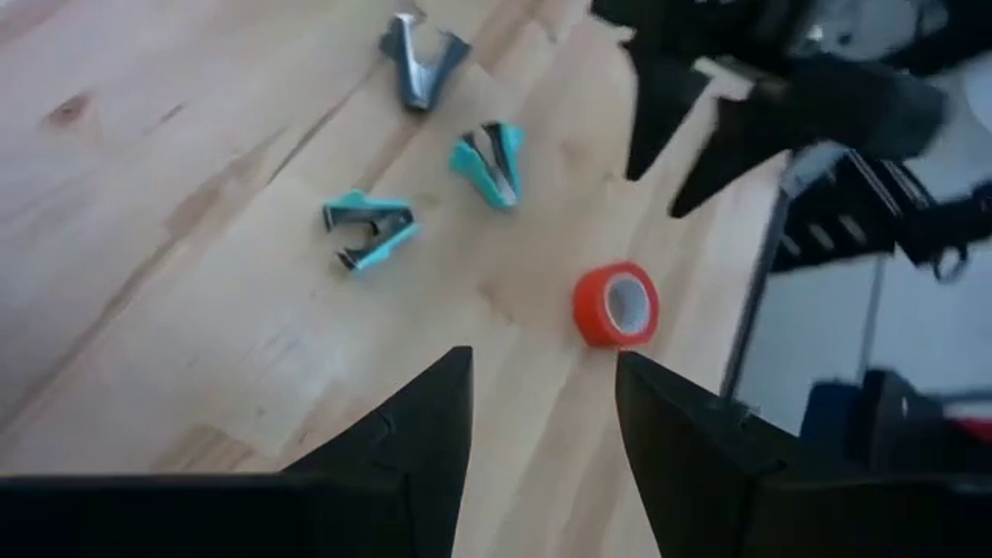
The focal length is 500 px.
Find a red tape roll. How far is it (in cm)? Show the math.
Position in the image: (614, 299)
Edge pixels: (616, 264), (616, 346)
Span in the image = 346 − 264 = 82 px
Physical span ≈ 6.1 cm
Depth = focal length × physical span / span in the image = 500 × 6.1 / 82 = 37.2 cm
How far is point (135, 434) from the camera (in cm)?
22.8
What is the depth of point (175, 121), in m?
0.261
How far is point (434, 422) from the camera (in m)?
0.073
